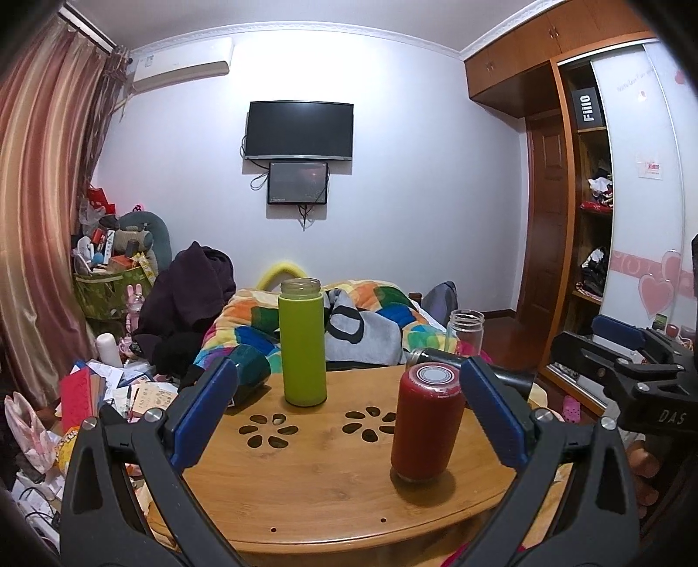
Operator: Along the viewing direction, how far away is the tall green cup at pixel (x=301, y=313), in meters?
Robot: 0.335 m
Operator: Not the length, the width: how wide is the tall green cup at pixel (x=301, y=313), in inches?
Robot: 2.3 in
